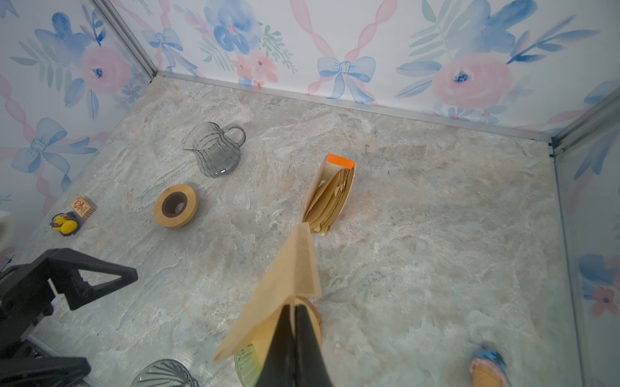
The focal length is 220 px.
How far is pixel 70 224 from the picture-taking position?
515 mm

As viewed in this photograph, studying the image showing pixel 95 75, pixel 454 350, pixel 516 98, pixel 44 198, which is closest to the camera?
pixel 454 350

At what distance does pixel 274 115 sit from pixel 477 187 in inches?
19.89

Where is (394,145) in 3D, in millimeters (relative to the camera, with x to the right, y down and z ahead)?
(241, -108, 521)

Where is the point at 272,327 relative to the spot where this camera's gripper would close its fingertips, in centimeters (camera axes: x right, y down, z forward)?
(-0.9, 0.5, 0.1)

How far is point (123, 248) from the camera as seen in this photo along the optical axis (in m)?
0.497

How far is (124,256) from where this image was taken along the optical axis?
19.22 inches

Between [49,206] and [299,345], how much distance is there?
891 millimetres

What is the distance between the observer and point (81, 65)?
2.029 feet

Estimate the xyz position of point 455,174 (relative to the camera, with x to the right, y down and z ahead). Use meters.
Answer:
(0.352, -0.038, 0.472)

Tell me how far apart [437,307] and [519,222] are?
0.762 ft

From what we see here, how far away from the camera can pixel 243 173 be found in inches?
21.29

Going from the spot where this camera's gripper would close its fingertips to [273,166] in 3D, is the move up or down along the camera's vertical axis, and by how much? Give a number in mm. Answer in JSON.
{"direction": "up", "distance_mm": 111}

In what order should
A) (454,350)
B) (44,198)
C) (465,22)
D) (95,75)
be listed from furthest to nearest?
(95,75), (44,198), (465,22), (454,350)

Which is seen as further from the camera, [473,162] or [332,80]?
[332,80]

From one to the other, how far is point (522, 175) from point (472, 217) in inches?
5.82

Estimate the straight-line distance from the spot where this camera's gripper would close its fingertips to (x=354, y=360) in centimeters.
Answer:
35.2

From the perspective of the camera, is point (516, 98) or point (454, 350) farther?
point (516, 98)

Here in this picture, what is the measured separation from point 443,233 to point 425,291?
11.5 centimetres

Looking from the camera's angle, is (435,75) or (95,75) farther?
(95,75)

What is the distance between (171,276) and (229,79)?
1.892 feet

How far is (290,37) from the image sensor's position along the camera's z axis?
52.9 cm

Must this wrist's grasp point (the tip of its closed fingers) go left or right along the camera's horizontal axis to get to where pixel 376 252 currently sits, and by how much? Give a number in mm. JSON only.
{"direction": "right", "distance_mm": 162}

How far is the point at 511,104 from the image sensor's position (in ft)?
1.578

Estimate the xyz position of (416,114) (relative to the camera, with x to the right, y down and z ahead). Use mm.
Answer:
(314, -190, 555)

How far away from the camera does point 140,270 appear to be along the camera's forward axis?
1.544 ft

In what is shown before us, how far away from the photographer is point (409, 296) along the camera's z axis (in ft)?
1.275
